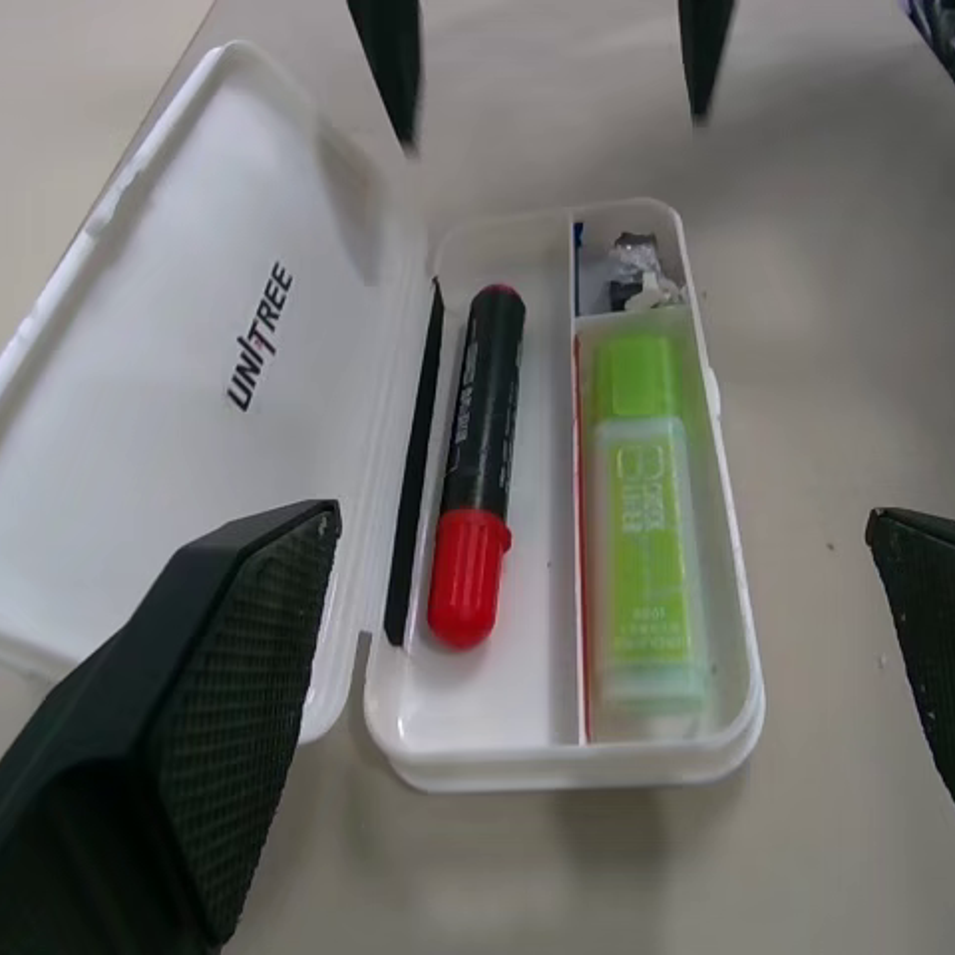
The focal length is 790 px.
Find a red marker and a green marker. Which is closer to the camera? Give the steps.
Red marker: at (472, 538), depth ≈ 19.7 cm
Green marker: at (649, 665), depth ≈ 17.1 cm
Compare the depths: 17.1 < 19.7
Closer to the camera: green marker
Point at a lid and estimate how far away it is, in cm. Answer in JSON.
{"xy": [207, 369], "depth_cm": 17.3}
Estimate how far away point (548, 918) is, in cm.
15.0
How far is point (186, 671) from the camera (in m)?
0.06
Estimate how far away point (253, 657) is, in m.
0.07
